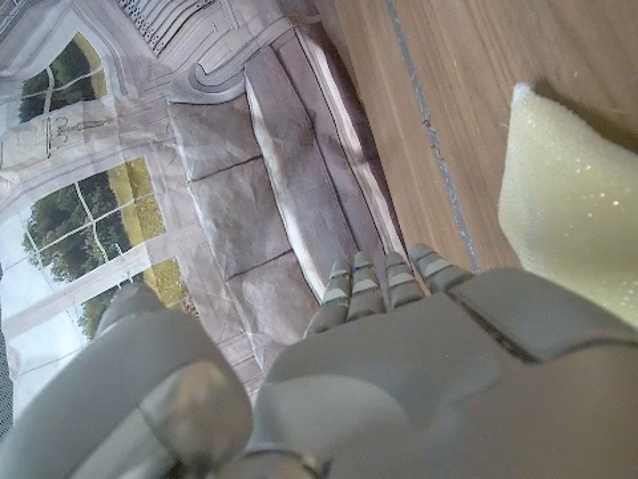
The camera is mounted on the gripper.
- Depth ordering question: the spot at pixel (45, 64) in front of the spot at pixel (328, 80) relative to the camera? True or false?
= false
- Along the viewing direction, how far away is the spot at pixel (352, 41)? Give it in centimetres. Digits only.
= 53
- Compute the depth of the spot at pixel (129, 120) in camera coordinates. Give it in centimetres. Digits only.
= 62
- What depth does the camera see the spot at pixel (19, 240) at? Give it in centimetres. Digits only.
= 58
- I need the actual distance from the spot at pixel (352, 41) to the spot at pixel (41, 270), not the on-screen one. Give it in centimetres. Digits only.
= 70
- How far back from the lens is the spot at pixel (229, 276)? Give it in centimetres. Digits only.
= 57
